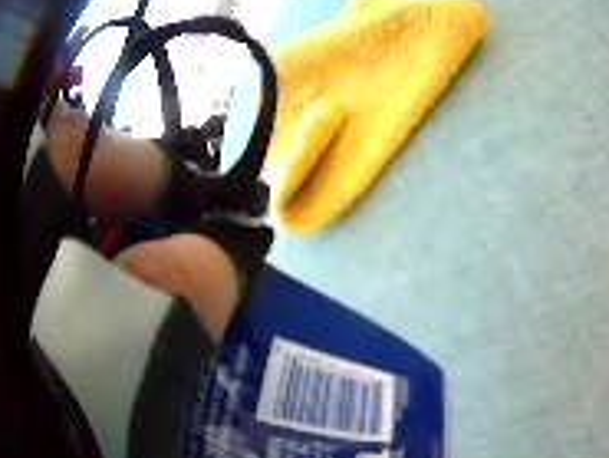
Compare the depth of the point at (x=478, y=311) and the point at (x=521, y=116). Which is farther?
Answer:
Looking at the point at (x=478, y=311) and the point at (x=521, y=116), the one further back is the point at (x=478, y=311).
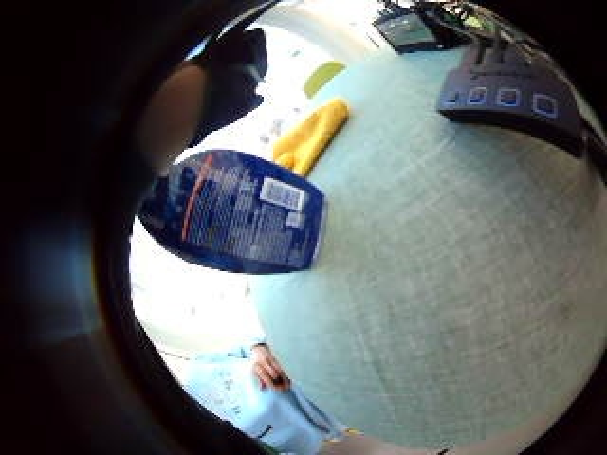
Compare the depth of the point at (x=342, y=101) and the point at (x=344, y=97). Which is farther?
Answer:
Looking at the point at (x=342, y=101) and the point at (x=344, y=97), the one further back is the point at (x=344, y=97).
